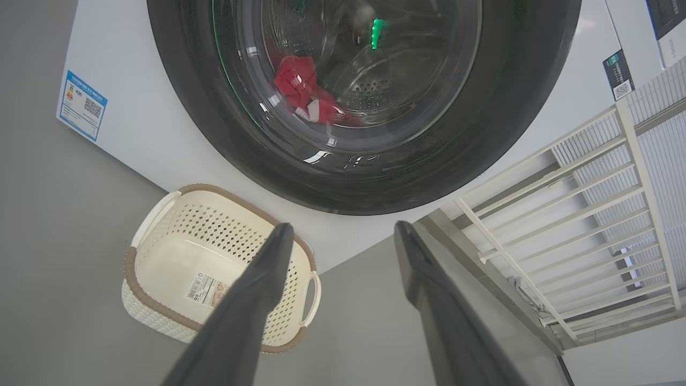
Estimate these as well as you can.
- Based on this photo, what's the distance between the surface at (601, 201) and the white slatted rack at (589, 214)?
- Approximately 8.4cm
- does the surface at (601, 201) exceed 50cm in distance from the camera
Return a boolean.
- True
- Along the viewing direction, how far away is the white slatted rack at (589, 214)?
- Approximately 130.8cm
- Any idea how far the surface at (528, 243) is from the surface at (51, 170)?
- Approximately 194.7cm
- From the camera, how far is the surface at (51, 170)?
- Approximately 39.5cm
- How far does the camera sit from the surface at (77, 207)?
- Approximately 39.7cm
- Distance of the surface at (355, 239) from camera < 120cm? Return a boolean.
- True
